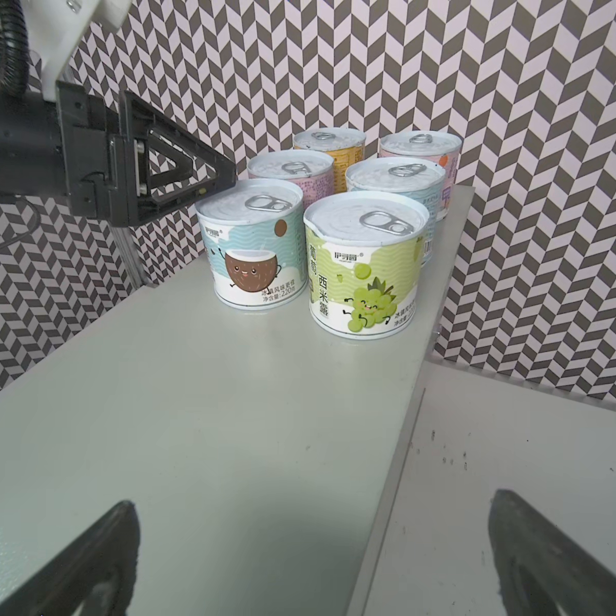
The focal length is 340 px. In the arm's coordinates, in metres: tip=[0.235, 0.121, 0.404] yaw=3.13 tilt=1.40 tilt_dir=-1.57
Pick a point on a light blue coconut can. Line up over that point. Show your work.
Light blue coconut can: at (406, 176)
Spot straight below the gripper: (294, 583)
Error right in the image ≈ 0.088 m
Error up in the image ≈ 0.210 m
Image right, in the arm's axes = (cos(yaw), sin(yaw)) = (cos(3.13), sin(3.13)) = (-1.000, 0.012)
Image up, in the arm's axes = (-sin(yaw), cos(yaw)) = (-0.012, -1.000)
Move = error right × image right + error up × image up = 0.088 × (-1.000, 0.012) + 0.210 × (-0.012, -1.000) = (-0.091, -0.209) m
Goal = tip + move = (0.235, 0.121) + (-0.091, -0.209) = (0.144, -0.088) m
Length of the move = √((-0.091)² + (-0.209)²) = 0.228 m
Lined up already (within 0.02 m)? 0.228 ≥ 0.02, so no
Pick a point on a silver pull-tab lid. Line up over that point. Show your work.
Silver pull-tab lid: at (392, 225)
Spot straight below the gripper: (294, 583)
Error right in the image ≈ 0.060 m
Error up in the image ≈ 0.138 m
Image right, in the arm's axes = (cos(yaw), sin(yaw)) = (cos(3.13), sin(3.13)) = (-1.000, 0.012)
Image up, in the arm's axes = (-sin(yaw), cos(yaw)) = (-0.012, -1.000)
Move = error right × image right + error up × image up = 0.060 × (-1.000, 0.012) + 0.138 × (-0.012, -1.000) = (-0.062, -0.137) m
Goal = tip + move = (0.235, 0.121) + (-0.062, -0.137) = (0.173, -0.016) m
Length of the move = √((-0.062)² + (-0.137)²) = 0.150 m
Lined up already (within 0.02 m)? 0.150 ≥ 0.02, so no
